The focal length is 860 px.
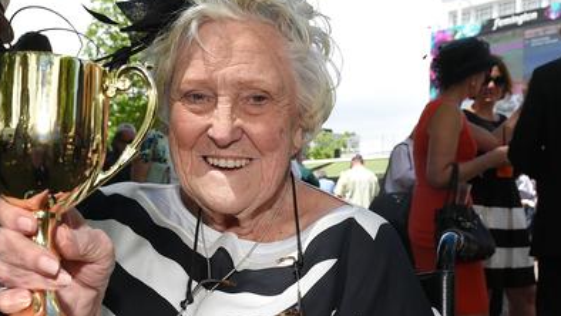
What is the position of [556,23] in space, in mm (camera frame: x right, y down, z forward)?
(14163, -6905, 45246)

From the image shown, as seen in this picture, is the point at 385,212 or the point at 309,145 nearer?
the point at 309,145

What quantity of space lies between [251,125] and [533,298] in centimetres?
393

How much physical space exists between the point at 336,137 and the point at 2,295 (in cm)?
7809

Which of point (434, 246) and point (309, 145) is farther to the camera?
point (434, 246)

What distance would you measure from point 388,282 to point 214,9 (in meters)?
0.72

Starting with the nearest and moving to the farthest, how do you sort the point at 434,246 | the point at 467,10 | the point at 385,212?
the point at 434,246 → the point at 385,212 → the point at 467,10

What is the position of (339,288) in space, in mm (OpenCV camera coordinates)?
(129, 285, 1876)

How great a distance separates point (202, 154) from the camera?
6.35ft

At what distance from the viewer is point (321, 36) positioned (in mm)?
2037

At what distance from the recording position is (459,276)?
14.7ft

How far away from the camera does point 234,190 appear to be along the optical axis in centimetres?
194

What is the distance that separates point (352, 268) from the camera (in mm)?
1894

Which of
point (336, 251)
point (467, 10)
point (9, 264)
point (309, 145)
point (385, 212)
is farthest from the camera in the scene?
point (467, 10)

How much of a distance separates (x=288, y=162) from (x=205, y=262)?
30cm

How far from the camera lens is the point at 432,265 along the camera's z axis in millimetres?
4654

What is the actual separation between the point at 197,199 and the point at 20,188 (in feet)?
2.02

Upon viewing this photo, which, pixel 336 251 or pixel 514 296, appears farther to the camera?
pixel 514 296

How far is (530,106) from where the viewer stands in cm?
438

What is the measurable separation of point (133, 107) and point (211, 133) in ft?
76.2

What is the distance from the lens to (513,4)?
68.2 m

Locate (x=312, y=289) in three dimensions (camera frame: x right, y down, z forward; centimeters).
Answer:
(7, 29, 186)

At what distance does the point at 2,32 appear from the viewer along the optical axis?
13.3 feet
